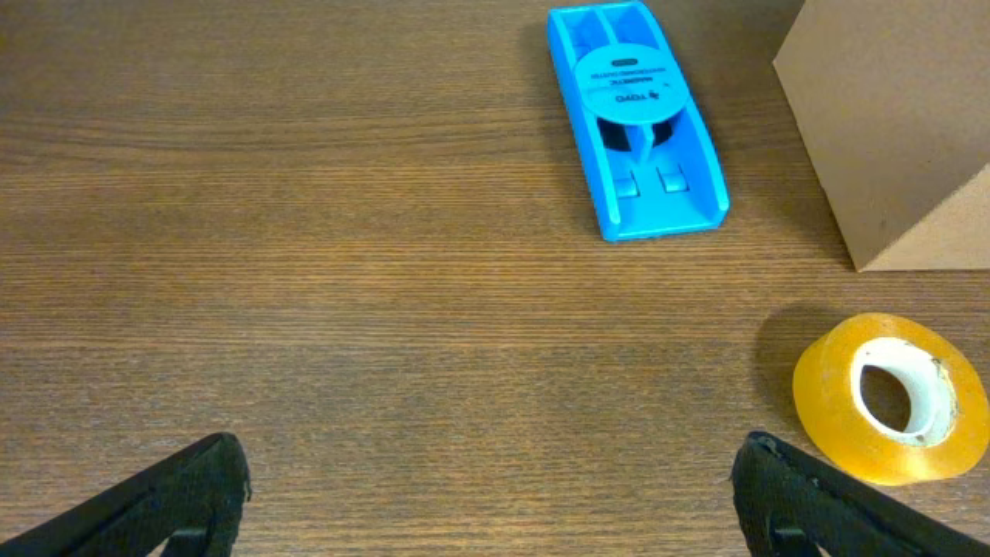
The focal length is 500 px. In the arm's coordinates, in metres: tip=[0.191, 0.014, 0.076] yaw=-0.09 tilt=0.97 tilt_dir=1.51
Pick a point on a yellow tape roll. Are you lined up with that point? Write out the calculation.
Yellow tape roll: at (933, 451)
Going straight down, the gripper lands at: (503, 504)
Gap right in the image ≈ 0.138 m
Gap up in the image ≈ 0.014 m
Image right, in the arm's axes = (cos(yaw), sin(yaw)) = (cos(-0.09), sin(-0.09)) = (0.996, -0.090)
Image up, in the arm's axes = (-sin(yaw), cos(yaw)) = (0.090, 0.996)
Move = gap right × image right + gap up × image up = 0.138 × (0.996, -0.090) + 0.014 × (0.090, 0.996) = (0.139, 0.002) m
Target = tip + move = (0.191, 0.014) + (0.139, 0.002) = (0.330, 0.016) m
Distance to move = √(0.139² + 0.002²) = 0.139 m
Lined up (within 0.02 m)? 0.139 ≥ 0.02, so no
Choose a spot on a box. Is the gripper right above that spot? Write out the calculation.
Box: at (882, 64)
Going straight down, the gripper lands at: (503, 504)
Gap right in the image ≈ 0.149 m
Gap up in the image ≈ 0.153 m
Image right, in the arm's axes = (cos(yaw), sin(yaw)) = (cos(-0.09), sin(-0.09)) = (0.996, -0.090)
Image up, in the arm's axes = (-sin(yaw), cos(yaw)) = (0.090, 0.996)
Move = gap right × image right + gap up × image up = 0.149 × (0.996, -0.090) + 0.153 × (0.090, 0.996) = (0.162, 0.139) m
Target = tip + move = (0.191, 0.014) + (0.162, 0.139) = (0.353, 0.153) m
Distance to move = √(0.162² + 0.139²) = 0.213 m
Lined up (within 0.02 m)? 0.213 ≥ 0.02, so no
